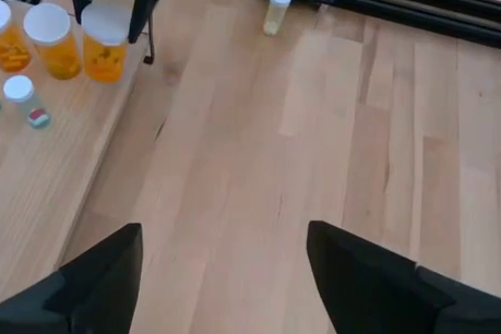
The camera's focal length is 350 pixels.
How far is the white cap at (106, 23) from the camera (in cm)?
30.5
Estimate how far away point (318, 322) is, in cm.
37.0
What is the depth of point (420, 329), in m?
0.06
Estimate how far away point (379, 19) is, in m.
0.54
